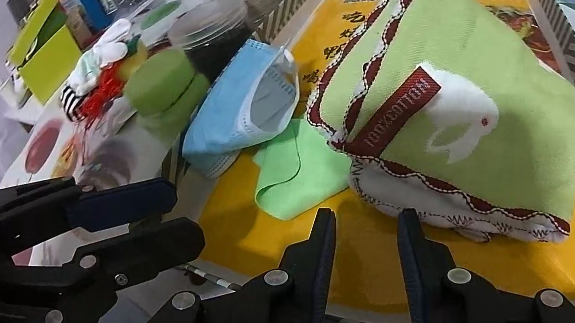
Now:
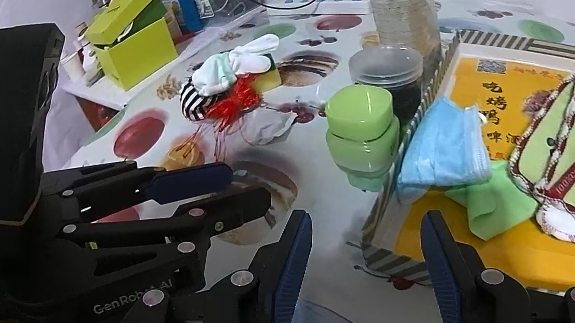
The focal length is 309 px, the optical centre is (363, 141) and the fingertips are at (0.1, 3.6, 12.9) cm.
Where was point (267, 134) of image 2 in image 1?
[121, 122]
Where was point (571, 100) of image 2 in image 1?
[397, 2]
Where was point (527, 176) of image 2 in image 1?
[331, 124]
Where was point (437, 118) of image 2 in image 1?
[236, 68]
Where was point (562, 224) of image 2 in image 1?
[387, 194]
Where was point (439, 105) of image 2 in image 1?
[245, 51]
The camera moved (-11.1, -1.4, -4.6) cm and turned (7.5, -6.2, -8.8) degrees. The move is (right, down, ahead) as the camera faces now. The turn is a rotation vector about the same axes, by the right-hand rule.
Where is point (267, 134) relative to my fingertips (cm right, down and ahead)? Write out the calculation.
Same point in image 1: (121, 122)
Lens distortion: too large to triangulate
Depth: about 31.3 cm
Right of the camera: about -10.0 cm
Down from the camera: about -0.7 cm
From the fingertips = (right, down, depth) - fingertips = (-10.0, -0.7, 31.3) - (0.1, 3.6, 12.9) = (-10.1, -4.3, 18.4) cm
Would the fingertips close on that exact spot? no
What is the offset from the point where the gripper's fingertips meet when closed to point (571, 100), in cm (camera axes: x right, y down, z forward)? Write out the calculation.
Same point in image 1: (397, 2)
Lens distortion: too large to triangulate
Depth: about 18.3 cm
Right of the camera: about 14.9 cm
Down from the camera: about -2.9 cm
From the fingertips = (right, down, depth) - fingertips = (14.9, -2.9, 18.3) - (0.1, 3.6, 12.9) = (14.8, -6.5, 5.4) cm
Would the fingertips close on that exact spot? no
